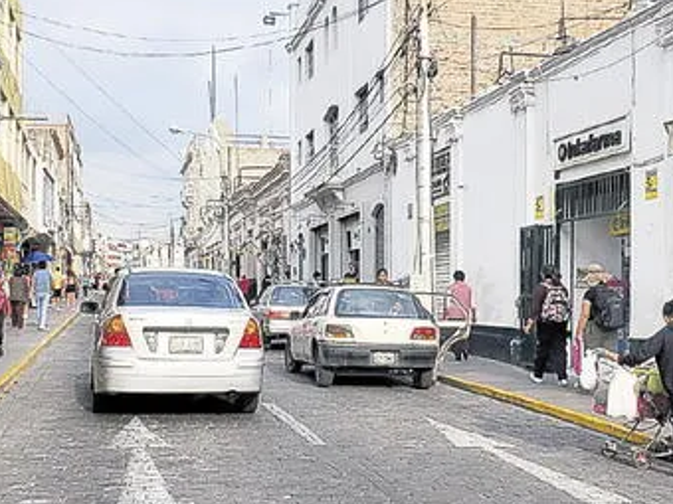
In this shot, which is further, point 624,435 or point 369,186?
point 369,186

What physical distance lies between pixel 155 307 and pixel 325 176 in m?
25.4

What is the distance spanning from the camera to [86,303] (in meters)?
15.0

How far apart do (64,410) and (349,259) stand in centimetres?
2211

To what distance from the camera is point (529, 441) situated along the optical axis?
36.9 feet

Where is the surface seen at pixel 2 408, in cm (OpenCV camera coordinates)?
(-395, 185, 1313)

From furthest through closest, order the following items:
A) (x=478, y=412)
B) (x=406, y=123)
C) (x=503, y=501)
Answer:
(x=406, y=123) → (x=478, y=412) → (x=503, y=501)

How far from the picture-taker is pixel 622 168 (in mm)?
15979

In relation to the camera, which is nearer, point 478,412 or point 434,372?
point 478,412

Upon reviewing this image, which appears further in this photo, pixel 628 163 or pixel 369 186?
pixel 369 186

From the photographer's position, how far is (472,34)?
27.4m

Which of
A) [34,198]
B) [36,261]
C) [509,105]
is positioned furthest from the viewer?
[34,198]

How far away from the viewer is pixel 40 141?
5324 centimetres

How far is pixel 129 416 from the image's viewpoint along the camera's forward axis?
12.3 m

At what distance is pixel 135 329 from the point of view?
11667mm

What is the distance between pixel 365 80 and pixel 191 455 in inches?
881

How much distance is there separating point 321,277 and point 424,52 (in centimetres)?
1874

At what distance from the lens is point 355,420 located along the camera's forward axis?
40.8 feet

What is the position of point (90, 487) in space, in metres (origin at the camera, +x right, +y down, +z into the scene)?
(-1.83, 1.75, 8.23)

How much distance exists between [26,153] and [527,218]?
2847 cm

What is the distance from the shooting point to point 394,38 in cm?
2820

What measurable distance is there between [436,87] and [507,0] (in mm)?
2945

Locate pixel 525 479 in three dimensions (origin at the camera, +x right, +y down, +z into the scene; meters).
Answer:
(1.53, 1.85, 8.97)
